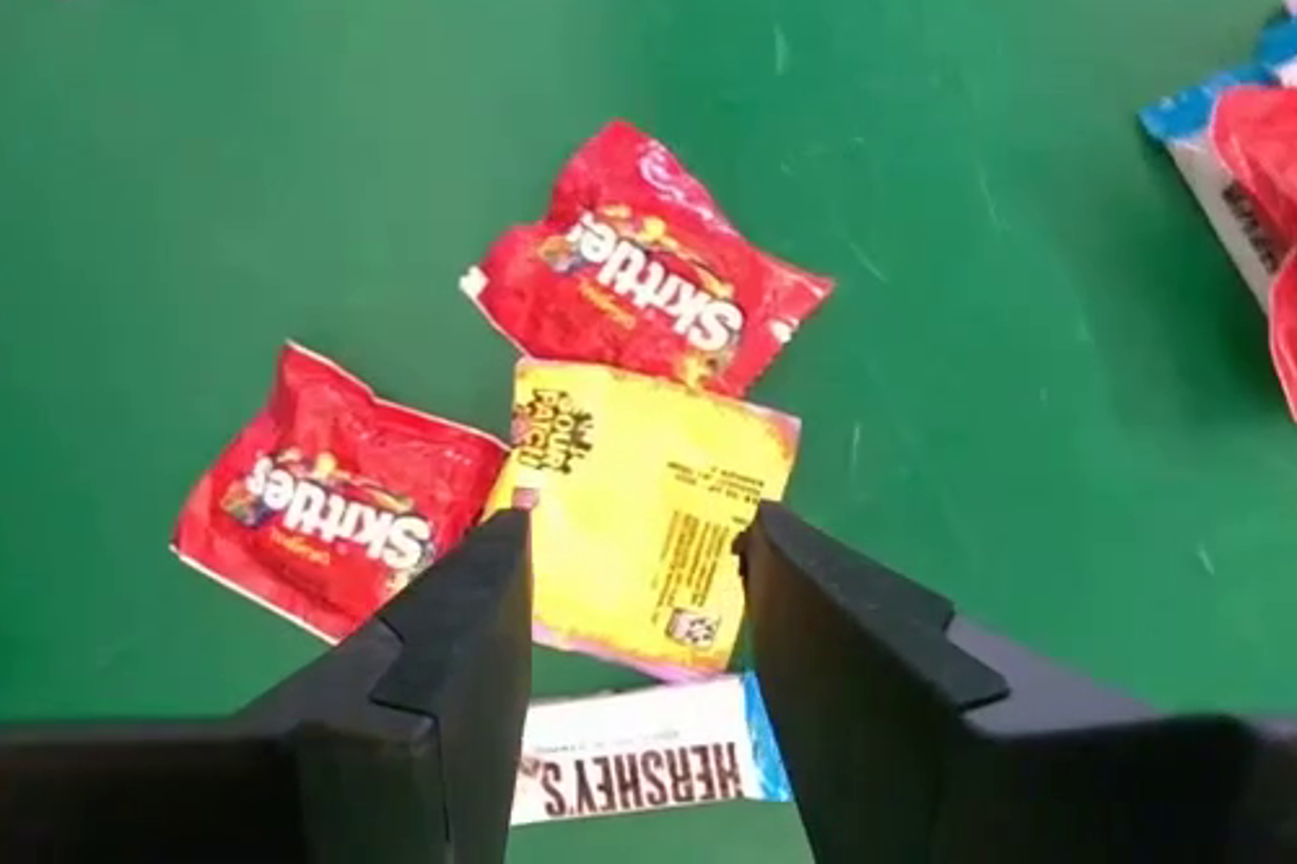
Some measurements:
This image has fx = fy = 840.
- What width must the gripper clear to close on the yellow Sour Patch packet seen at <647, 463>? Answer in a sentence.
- The yellow Sour Patch packet seen at <647, 463> measures 0.064 metres across.
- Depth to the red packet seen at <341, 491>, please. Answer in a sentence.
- Relative to the camera, the red packet seen at <341, 491> sits at a depth of 0.237 metres.
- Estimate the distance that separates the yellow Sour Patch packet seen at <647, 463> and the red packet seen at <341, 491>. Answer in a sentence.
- A string stretched from the yellow Sour Patch packet seen at <647, 463> to the red packet seen at <341, 491> would measure 0.087 metres.
